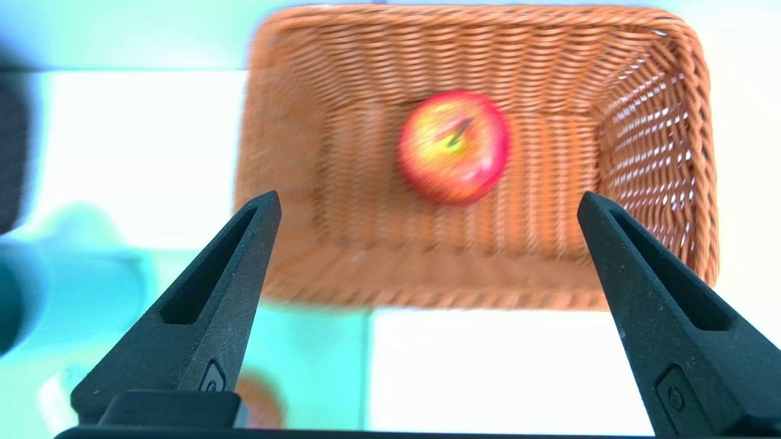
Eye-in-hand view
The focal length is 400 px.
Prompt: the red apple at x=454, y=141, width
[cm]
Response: 7.1

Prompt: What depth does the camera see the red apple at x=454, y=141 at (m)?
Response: 0.256

